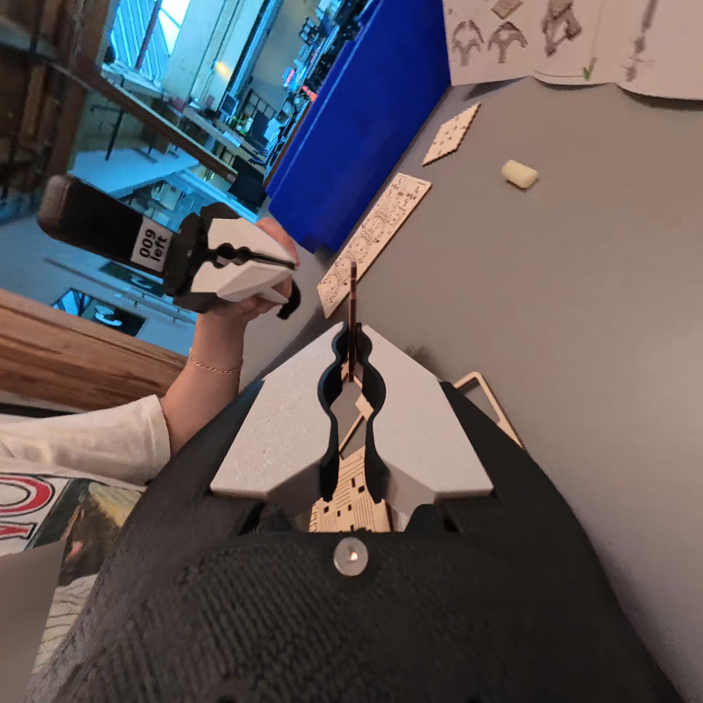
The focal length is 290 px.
Which one is more in the foreground, the spot at pixel (66, 271) or the spot at pixel (83, 126)?
=> The spot at pixel (66, 271)
Is the camera closer to the spot at pixel (669, 499) than to the spot at pixel (75, 112)? Return a boolean.
=> True
Find out if the spot at pixel (305, 626) is farther than 0.06 m from the camera
Return a boolean.
=> False
The spot at pixel (63, 96) is how far from the spot at pixel (66, 271)?
=> About 2.22 m
Camera distance of the spot at pixel (63, 96)?
=> About 3.65 m
So how far is the spot at pixel (669, 499) from the spot at pixel (83, 126)?
=> About 6.43 m
What is the depth value of the spot at pixel (288, 389)?
=> About 0.09 m
